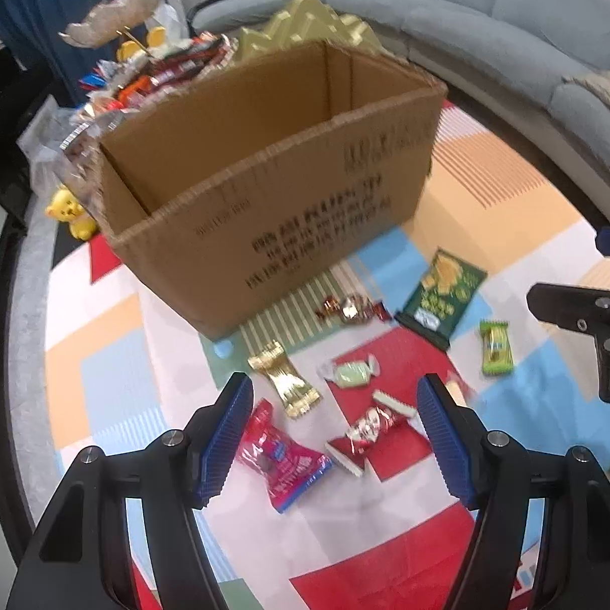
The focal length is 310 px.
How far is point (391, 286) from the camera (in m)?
0.270
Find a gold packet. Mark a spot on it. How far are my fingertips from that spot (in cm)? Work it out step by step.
Where the fingertips would meet: pixel (333, 379), depth ≈ 13.1 cm
Gold packet: pixel (271, 361), depth ≈ 23.9 cm
Forward = object depth - fingertip depth = 23.9 - 13.1 = 10.8 cm
Right of the fingertips ≈ -4.9 cm
Down from the fingertips ≈ 1.5 cm
Total distance = √(forward² + right² + down²) = √(10.8² + (-4.9)² + 1.5²) = 12.0 cm
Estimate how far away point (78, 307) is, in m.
0.282
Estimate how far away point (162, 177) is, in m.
0.239
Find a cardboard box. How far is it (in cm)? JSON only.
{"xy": [235, 189], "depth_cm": 14.1}
